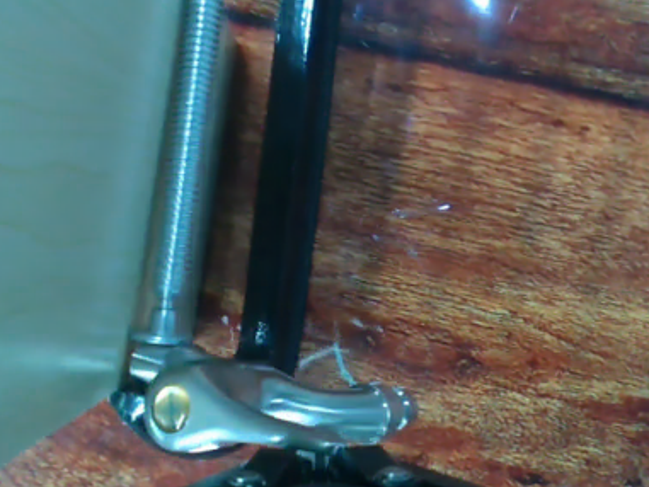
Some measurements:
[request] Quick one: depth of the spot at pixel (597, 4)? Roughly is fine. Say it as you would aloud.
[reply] four hundred twelve millimetres
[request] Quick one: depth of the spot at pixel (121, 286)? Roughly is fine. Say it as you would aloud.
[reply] two hundred eighty-seven millimetres
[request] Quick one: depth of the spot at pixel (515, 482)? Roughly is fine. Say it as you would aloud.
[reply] four hundred twenty millimetres
